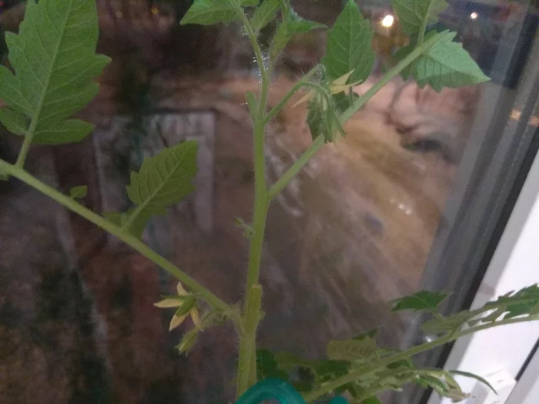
Query: Grasp planning: width of the yellow flower at [182, 306]? In cm, please.
Result: Approximately 1.8 cm
Query: Compared to 5 cm, is the blurry leaf in background at [447, 65] wider? Reply YES or NO.
Result: NO
Query: would the young leaf at [162, 181] be more than 4 cm across
Reply YES or NO.
Result: NO
Query: How long is the young leaf at [162, 181] in reality? In cm, please.
Result: Approximately 4.9 cm
